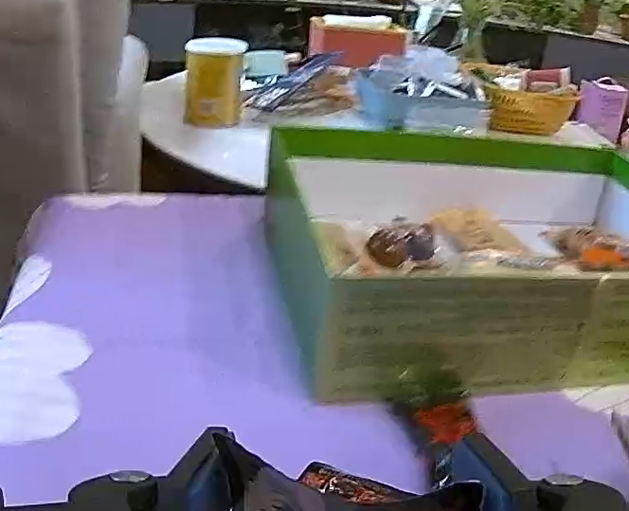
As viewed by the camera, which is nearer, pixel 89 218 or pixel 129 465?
pixel 129 465

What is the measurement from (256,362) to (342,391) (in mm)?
49

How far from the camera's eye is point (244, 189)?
0.827 meters

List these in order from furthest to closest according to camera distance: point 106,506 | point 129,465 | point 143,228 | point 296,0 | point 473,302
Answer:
point 296,0 > point 143,228 > point 473,302 > point 129,465 > point 106,506

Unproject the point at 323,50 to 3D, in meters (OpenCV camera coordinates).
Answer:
(0.015, -0.384, 1.297)

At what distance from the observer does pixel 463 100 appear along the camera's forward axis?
1.008 metres

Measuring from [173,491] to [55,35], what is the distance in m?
0.422

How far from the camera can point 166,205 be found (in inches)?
19.74

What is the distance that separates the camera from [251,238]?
1.548ft

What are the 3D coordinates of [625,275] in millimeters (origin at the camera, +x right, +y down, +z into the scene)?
(153, 9, 326)

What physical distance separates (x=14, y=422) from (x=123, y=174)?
565 millimetres

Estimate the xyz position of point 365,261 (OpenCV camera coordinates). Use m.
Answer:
(0.029, 0.003, 0.404)

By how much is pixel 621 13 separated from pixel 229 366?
2826 mm

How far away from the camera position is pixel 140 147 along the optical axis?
95.2 cm

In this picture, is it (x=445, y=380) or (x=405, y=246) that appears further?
(x=405, y=246)

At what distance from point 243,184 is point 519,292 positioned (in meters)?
0.544

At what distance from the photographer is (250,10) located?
2352mm

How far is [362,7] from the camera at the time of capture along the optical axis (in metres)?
2.409

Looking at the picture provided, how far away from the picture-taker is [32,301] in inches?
14.64

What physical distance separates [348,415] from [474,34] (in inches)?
45.83

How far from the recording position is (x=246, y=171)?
2.798 ft

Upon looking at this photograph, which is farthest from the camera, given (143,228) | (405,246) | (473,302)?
(143,228)

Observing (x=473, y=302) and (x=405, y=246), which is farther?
(x=405, y=246)
